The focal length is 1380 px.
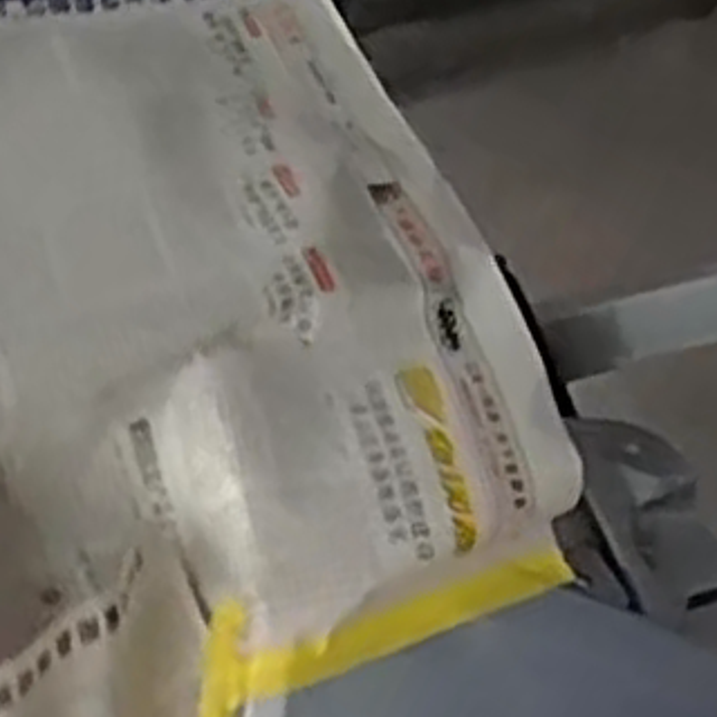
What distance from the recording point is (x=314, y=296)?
57.3cm

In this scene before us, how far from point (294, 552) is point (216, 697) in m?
0.059

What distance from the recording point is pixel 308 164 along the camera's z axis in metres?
0.628

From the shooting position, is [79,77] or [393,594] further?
[79,77]

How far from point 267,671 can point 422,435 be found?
108 millimetres

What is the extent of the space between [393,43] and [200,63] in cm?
216.1

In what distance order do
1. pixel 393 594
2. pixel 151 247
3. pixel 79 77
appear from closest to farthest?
pixel 393 594
pixel 151 247
pixel 79 77

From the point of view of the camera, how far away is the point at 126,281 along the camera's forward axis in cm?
56.8

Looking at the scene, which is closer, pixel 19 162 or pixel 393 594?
pixel 393 594

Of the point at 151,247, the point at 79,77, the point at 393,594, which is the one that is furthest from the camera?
the point at 79,77

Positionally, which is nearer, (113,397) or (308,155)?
(113,397)

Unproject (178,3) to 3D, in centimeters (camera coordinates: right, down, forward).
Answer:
(-9.2, -18.1, 69.5)

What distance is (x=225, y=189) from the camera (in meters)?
0.610

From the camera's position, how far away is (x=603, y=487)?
2.126 feet

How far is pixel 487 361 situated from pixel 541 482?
5.5 cm

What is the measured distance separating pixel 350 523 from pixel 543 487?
83 mm

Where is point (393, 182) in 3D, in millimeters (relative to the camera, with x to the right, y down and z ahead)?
(16, -81, 632)

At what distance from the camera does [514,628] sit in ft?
1.830

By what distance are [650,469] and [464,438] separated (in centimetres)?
14.6

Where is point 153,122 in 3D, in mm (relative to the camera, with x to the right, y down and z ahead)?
(-94, -108, 627)

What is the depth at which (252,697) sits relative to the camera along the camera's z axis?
513 mm

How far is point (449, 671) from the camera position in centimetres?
55.1

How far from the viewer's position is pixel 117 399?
541 millimetres
